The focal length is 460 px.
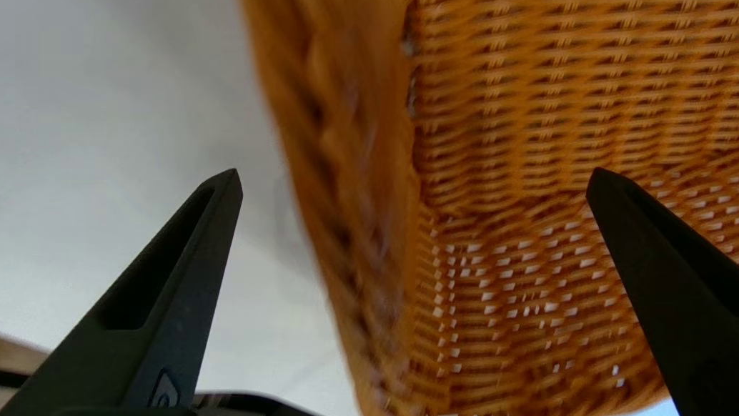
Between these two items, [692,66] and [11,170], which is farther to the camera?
[692,66]

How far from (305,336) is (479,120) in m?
0.14

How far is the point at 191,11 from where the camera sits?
0.14 meters

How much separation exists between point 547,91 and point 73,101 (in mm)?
160

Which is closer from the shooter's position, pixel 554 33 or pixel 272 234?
pixel 554 33

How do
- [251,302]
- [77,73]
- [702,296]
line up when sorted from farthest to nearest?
1. [251,302]
2. [77,73]
3. [702,296]

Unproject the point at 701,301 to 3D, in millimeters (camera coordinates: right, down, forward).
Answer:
(58, 16, 78)

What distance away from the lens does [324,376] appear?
25.5 centimetres

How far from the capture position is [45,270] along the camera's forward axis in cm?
17.8

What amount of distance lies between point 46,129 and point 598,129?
20.0cm

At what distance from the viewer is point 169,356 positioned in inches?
3.11

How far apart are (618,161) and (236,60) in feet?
0.53

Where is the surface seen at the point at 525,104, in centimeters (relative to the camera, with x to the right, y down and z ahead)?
(5.9, -3.9, 17.2)

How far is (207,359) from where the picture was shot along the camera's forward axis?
227 millimetres

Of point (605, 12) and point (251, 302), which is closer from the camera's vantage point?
point (605, 12)

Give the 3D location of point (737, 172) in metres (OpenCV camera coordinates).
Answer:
(0.170, -0.016, 0.205)

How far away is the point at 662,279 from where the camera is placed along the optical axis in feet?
0.29

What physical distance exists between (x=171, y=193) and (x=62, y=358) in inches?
4.22

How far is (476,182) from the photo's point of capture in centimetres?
18.9

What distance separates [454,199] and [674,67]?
10.0cm

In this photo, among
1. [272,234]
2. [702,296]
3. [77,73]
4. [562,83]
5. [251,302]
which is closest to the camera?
[702,296]

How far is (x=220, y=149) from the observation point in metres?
0.16

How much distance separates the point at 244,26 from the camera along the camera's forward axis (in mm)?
141
